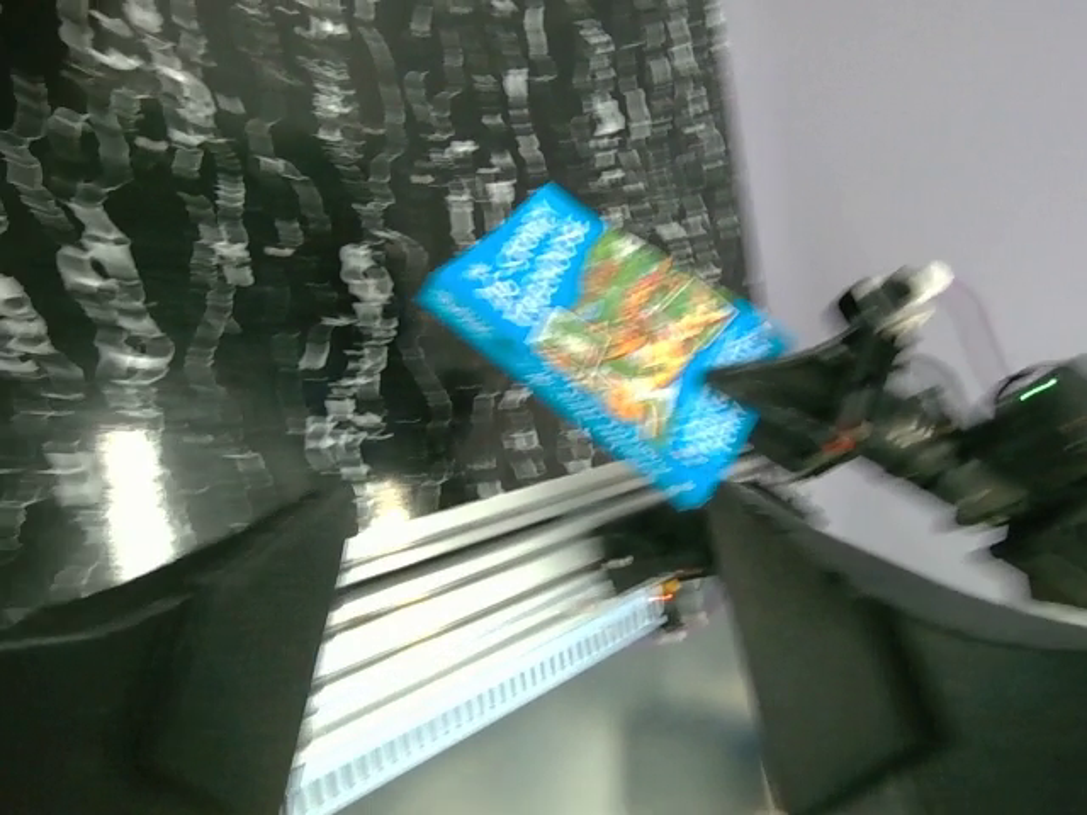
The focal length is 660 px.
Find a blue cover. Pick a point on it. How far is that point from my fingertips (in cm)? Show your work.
Where the fingertips would meet: at (537, 499), depth ~ 14.9 cm
Blue cover: at (556, 292), depth ~ 39.6 cm
Forward = object depth - fingertip depth = 39.6 - 14.9 = 24.7 cm
Right of the fingertips ~ 0.8 cm
Down from the fingertips ~ -9.1 cm
Distance = sqrt(forward**2 + right**2 + down**2) = sqrt(24.7**2 + 0.8**2 + (-9.1)**2) = 26.3 cm
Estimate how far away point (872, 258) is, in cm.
78.3
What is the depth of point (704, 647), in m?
0.70
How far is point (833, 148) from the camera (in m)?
0.80
